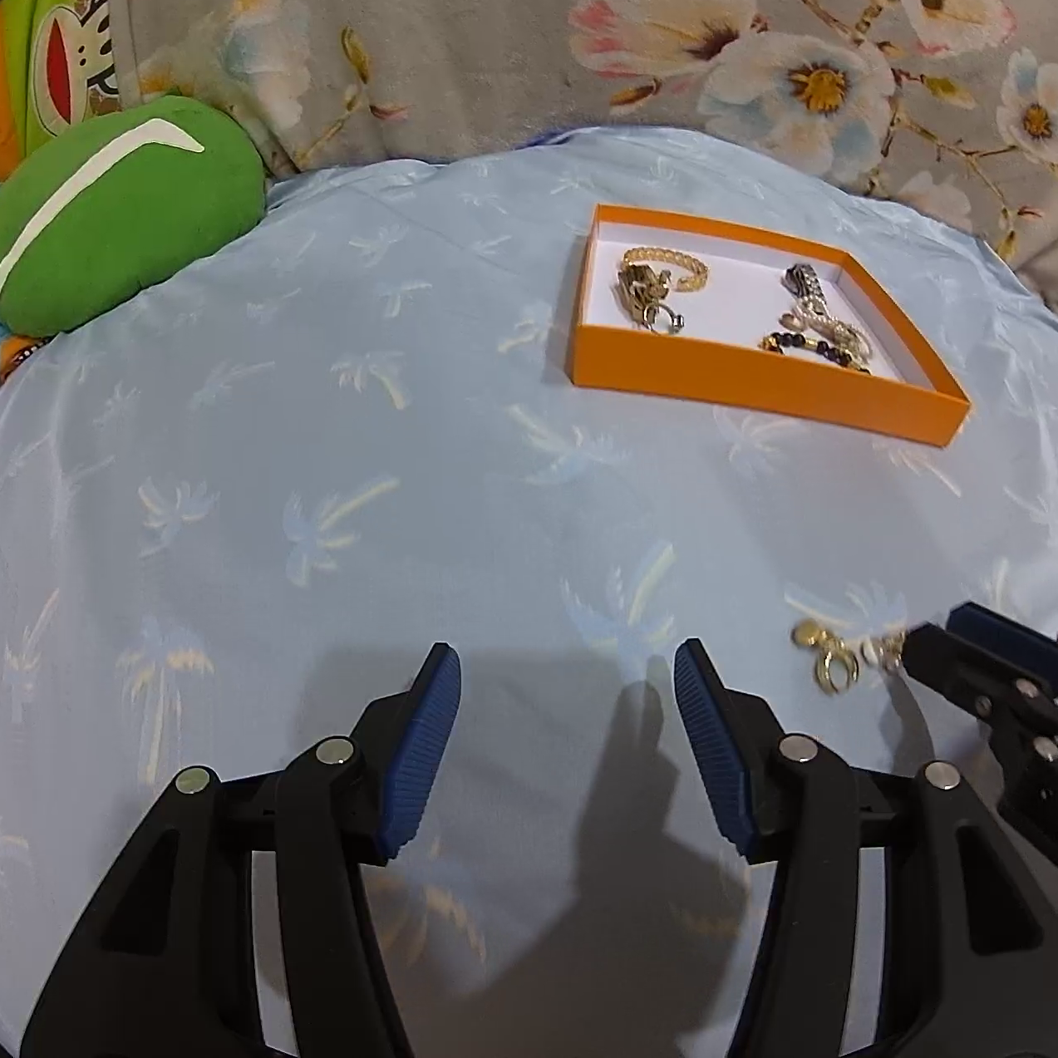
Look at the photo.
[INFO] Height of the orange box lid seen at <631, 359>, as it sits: 1 in
